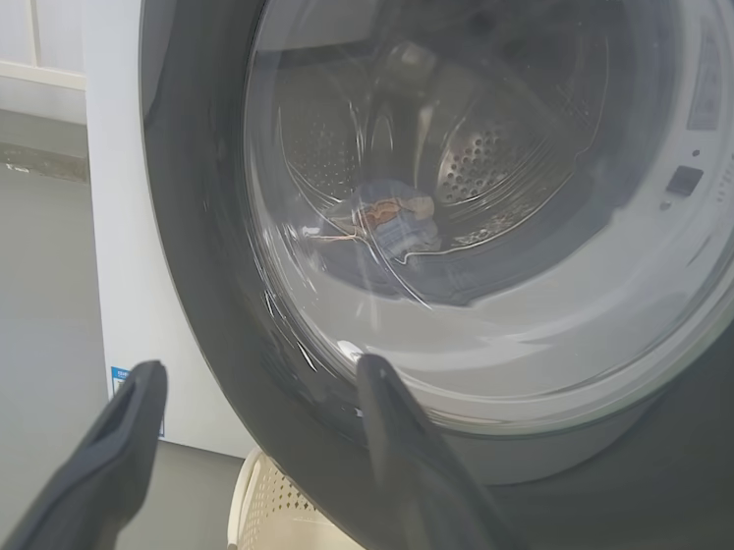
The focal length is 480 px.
Taking the surface at (x=662, y=41) as the reference, the surface at (x=516, y=275) is farther away by 0.089 m.
Taking the surface at (x=615, y=218) as the reference, the surface at (x=180, y=492) is farther away by 0.093 m.
Taking the surface at (x=204, y=384) as the reference, the surface at (x=58, y=219) is farther away by 0.416 m.
The surface at (x=636, y=133) sits 0.416 m from the camera.
